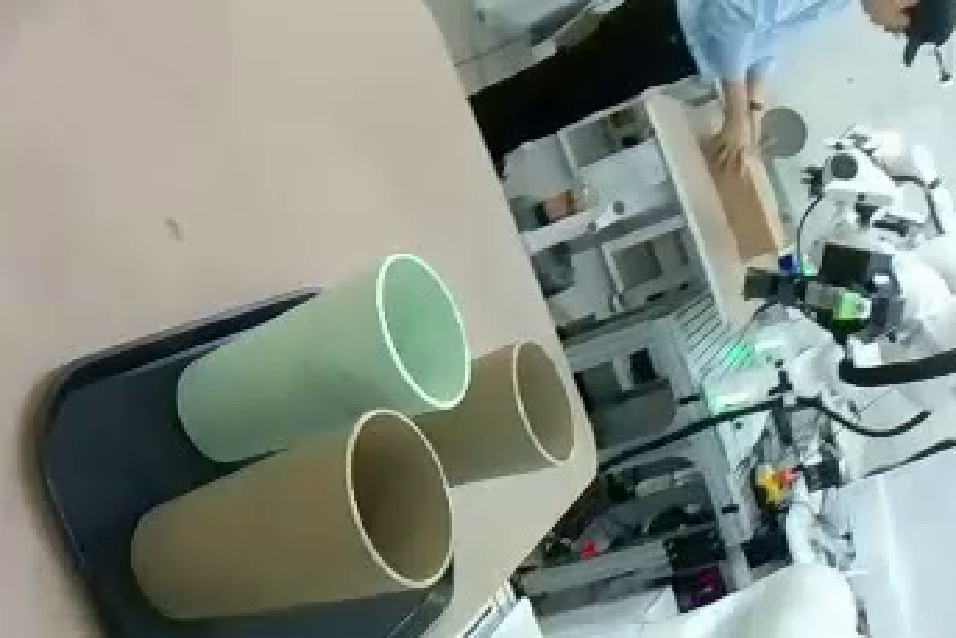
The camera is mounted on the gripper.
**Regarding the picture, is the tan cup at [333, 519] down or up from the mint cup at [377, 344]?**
Down

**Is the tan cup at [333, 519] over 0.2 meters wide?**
No

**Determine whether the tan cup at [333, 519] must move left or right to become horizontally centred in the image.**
Right

